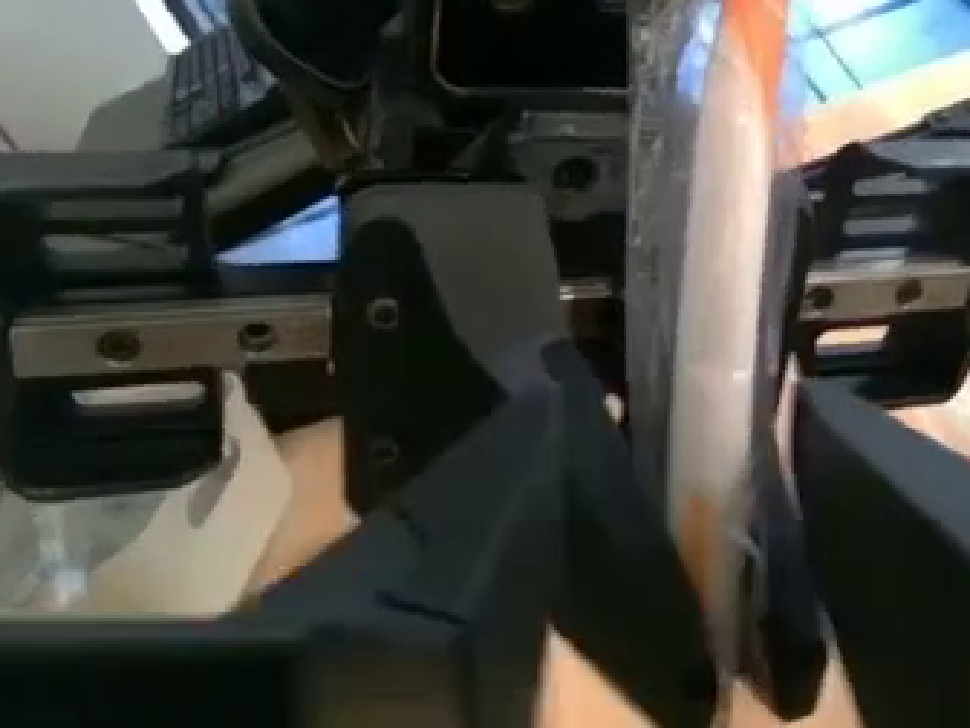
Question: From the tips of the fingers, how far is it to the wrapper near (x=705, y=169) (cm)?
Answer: 3.1 cm

